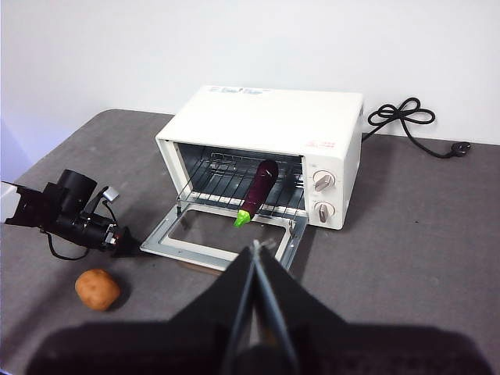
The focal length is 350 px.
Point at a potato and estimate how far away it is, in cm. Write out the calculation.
Position in the image: (98, 290)
Edges: (81, 274), (111, 304)
Size in the image = √((111 - 81)² + (304 - 274)²) = 42 px
Physical size ≈ 8.0 cm
Distance from the camera = focal length · physical size / size in the image = 350 · 8.0 / 42 = 66.7 cm
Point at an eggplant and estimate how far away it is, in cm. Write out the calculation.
Position in the image: (258, 191)
Edges: (249, 191), (266, 198)
Size in the image = √((266 - 249)² + (198 - 191)²) = 18 px
Physical size ≈ 3.6 cm
Distance from the camera = focal length · physical size / size in the image = 350 · 3.6 / 18 = 70.0 cm
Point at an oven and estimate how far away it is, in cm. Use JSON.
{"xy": [273, 117], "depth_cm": 66.5}
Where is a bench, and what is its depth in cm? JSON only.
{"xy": [437, 235], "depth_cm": 66.9}
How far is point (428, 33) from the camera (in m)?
0.727
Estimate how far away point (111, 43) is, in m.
1.033
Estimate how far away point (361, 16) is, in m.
0.750
